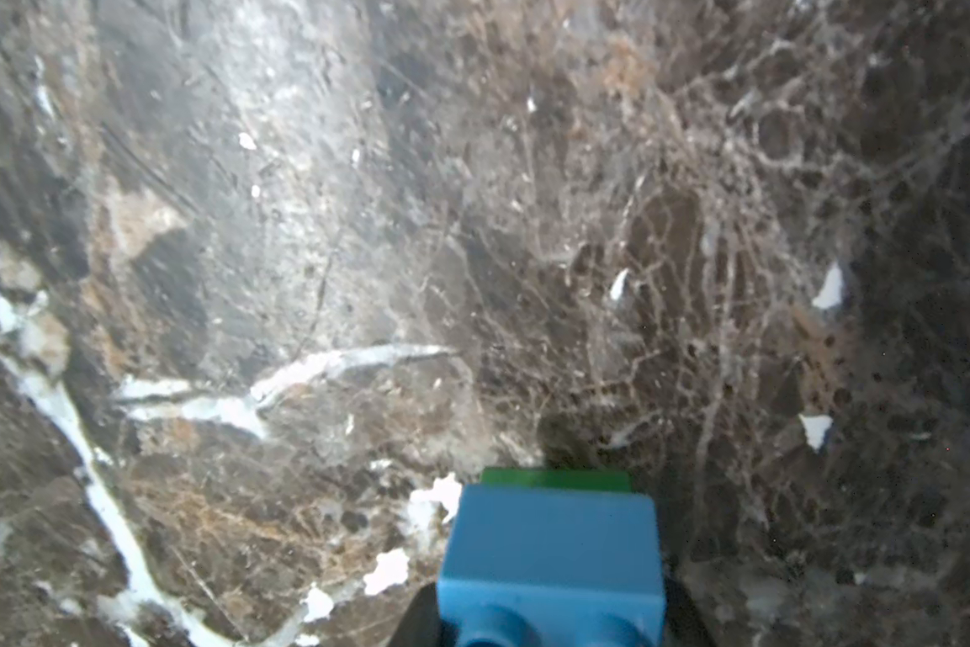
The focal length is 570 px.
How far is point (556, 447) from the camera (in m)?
0.121
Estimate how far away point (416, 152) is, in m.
0.104
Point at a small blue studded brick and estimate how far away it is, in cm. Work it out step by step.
Location: (550, 588)
Opposite edges: (443, 618), (660, 632)
Size in the image = sqrt((660 - 443)^2 + (632 - 618)^2) = 217 px
Physical size: about 3.1 cm
Depth = focal length * physical size / size in the image = 570 * 3.1 / 217 = 8.1 cm
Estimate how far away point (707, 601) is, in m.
0.132
